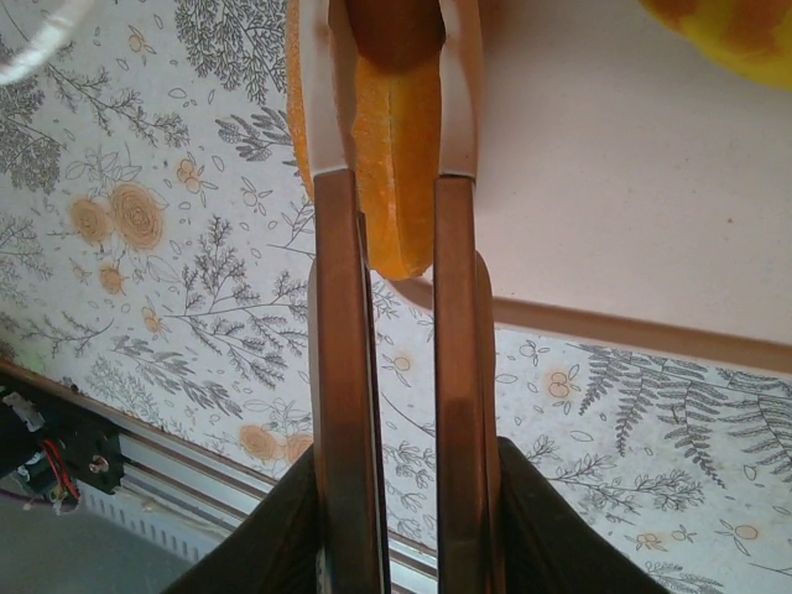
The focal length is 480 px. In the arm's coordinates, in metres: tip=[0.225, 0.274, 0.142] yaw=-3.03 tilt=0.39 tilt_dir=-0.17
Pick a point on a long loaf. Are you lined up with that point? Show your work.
Long loaf: at (394, 210)
Going straight down, the gripper lands at: (515, 275)
Gap right in the picture ≈ -0.025 m
Gap up in the picture ≈ 0.040 m
Picture right, in the arm's axes = (cos(yaw), sin(yaw)) = (cos(-3.03), sin(-3.03)) = (-0.994, -0.111)
Picture up, in the arm's axes = (-sin(yaw), cos(yaw)) = (0.111, -0.994)
Move = gap right · picture right + gap up · picture up = -0.025 · (-0.994, -0.111) + 0.040 · (0.111, -0.994) = (0.029, -0.037) m
Goal = tip + move = (0.225, 0.274) + (0.029, -0.037) = (0.254, 0.237) m
Distance to move = √(0.029² + (-0.037)²) = 0.047 m
Lined up (within 0.02 m)? 0.047 ≥ 0.02, so no
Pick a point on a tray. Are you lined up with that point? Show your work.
Tray: at (619, 186)
Going straight down, the gripper lands at: (515, 275)
Gap right in the picture ≈ 0.037 m
Gap up in the picture ≈ 0.039 m
Picture right, in the arm's axes = (cos(yaw), sin(yaw)) = (cos(-3.03), sin(-3.03)) = (-0.994, -0.111)
Picture up, in the arm's axes = (-sin(yaw), cos(yaw)) = (0.111, -0.994)
Move = gap right · picture right + gap up · picture up = 0.037 · (-0.994, -0.111) + 0.039 · (0.111, -0.994) = (-0.032, -0.043) m
Goal = tip + move = (0.225, 0.274) + (-0.032, -0.043) = (0.193, 0.231) m
Distance to move = √((-0.032)² + (-0.043)²) = 0.054 m
Lined up (within 0.02 m)? 0.054 ≥ 0.02, so no
